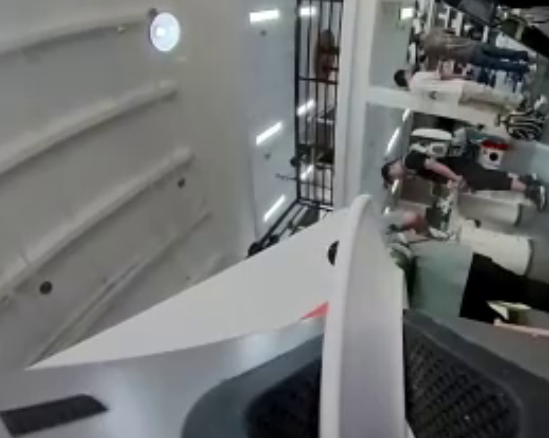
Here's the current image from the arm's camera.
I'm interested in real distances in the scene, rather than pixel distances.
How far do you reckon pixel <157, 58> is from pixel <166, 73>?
Approximately 0.35m.
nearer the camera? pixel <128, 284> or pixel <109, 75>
Pixel <109, 75> is closest.
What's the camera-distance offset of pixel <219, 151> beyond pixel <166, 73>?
My estimate is 1.22m.
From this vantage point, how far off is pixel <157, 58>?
Around 5.68m.
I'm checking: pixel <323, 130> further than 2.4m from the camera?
yes
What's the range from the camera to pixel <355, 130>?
Somewhere near 5.03m.
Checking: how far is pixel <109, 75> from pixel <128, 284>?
3.95m
